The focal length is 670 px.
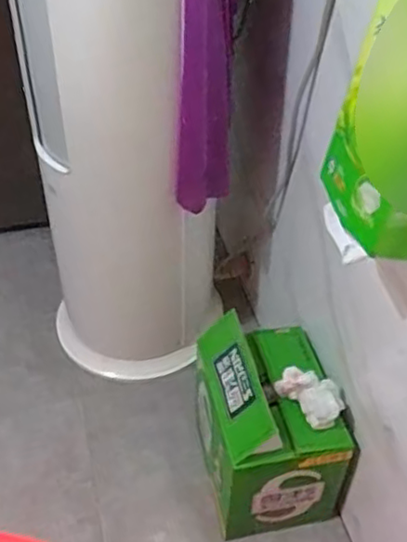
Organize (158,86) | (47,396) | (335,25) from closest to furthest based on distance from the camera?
(335,25), (158,86), (47,396)

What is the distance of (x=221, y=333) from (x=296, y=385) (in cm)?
16.7

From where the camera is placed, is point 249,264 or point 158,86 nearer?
point 158,86

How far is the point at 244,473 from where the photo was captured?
1107 millimetres

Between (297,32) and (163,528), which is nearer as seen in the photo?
(297,32)

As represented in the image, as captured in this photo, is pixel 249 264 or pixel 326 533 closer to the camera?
pixel 326 533

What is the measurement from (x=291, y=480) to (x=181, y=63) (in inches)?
29.46

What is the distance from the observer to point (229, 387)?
115.4 centimetres

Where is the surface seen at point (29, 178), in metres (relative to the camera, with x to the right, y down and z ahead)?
(-0.459, -0.244, 1.746)

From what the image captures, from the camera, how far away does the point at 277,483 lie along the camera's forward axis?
113.9 cm

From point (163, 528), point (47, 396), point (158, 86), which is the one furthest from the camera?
point (47, 396)

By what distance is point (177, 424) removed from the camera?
1.418 meters

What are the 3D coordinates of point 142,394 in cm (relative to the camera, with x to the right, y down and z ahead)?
(-13.4, 27.3, 146.8)

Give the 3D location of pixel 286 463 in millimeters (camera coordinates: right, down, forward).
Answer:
(138, 321, 1113)

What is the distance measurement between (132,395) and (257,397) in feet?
1.422

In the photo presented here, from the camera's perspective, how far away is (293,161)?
125.7cm

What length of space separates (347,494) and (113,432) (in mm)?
496

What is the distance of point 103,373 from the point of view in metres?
1.505

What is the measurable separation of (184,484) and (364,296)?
0.549 meters

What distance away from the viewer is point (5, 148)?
1.676 meters

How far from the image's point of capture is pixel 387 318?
1.118m

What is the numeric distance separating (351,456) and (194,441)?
0.378 metres

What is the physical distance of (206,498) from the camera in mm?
1333
